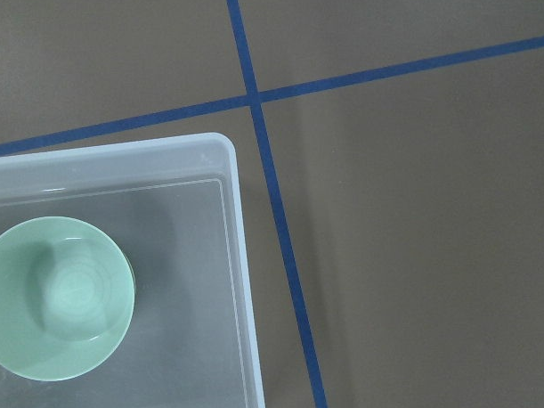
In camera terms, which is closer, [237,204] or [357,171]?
[237,204]

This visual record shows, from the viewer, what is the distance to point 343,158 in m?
0.366

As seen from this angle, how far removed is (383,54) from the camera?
14.78 inches

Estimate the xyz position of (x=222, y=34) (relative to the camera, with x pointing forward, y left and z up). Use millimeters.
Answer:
(369, 44, 151)

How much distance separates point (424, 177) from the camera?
36.9 centimetres

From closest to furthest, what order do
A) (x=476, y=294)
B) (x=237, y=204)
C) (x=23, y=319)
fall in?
1. (x=237, y=204)
2. (x=23, y=319)
3. (x=476, y=294)

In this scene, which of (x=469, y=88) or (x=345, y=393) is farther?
(x=469, y=88)

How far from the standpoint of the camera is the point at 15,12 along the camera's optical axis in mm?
361

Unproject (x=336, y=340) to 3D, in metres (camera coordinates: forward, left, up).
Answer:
(0.354, -0.055, -0.117)

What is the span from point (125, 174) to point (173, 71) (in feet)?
0.343

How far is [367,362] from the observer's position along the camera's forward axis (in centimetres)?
35.4

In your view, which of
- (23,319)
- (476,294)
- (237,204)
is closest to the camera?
(237,204)

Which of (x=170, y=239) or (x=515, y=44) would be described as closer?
(x=170, y=239)

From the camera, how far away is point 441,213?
0.367 m

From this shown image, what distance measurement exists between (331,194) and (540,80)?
22.2 cm

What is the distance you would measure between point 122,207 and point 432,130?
0.280 m

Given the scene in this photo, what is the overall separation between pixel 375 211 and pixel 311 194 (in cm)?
5.8

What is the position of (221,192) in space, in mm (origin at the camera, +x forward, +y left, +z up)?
(357, 44, 10)

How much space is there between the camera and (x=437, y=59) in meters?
0.378

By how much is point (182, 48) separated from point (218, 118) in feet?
0.232

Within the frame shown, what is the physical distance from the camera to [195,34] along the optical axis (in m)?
0.368

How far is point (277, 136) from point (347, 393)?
22.8cm

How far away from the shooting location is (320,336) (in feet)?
1.160
